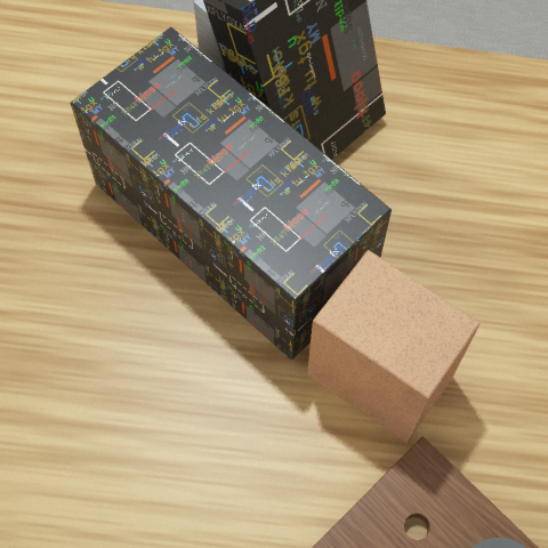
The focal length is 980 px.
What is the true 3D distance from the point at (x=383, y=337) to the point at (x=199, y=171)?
Roughly 136 mm.
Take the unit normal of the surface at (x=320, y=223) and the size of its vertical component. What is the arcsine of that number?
Roughly 90 deg.
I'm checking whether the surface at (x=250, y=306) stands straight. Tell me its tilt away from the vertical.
Roughly 0 deg.
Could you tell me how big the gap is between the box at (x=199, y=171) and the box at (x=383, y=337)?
Roughly 6 mm.
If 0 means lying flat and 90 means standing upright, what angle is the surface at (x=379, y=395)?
Roughly 90 deg.
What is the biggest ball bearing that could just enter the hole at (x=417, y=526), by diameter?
Roughly 15 mm.
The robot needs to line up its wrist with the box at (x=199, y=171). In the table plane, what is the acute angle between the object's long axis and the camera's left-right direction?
Roughly 44 deg.
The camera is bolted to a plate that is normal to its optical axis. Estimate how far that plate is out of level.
Roughly 25 deg.
